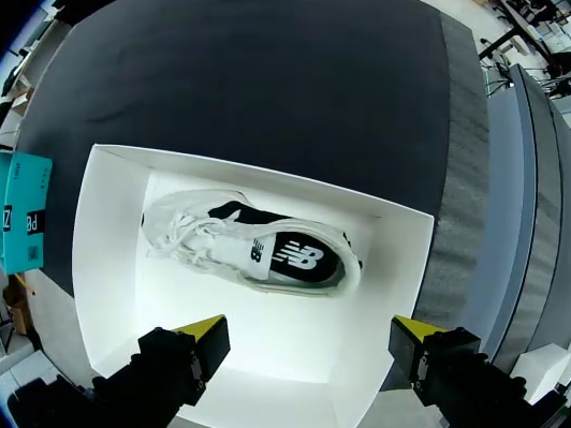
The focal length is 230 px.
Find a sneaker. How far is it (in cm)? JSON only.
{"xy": [263, 250], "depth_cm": 22.4}
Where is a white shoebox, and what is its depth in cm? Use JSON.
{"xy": [304, 370], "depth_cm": 33.1}
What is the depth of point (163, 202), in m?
0.254
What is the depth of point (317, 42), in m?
0.302
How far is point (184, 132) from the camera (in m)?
0.295
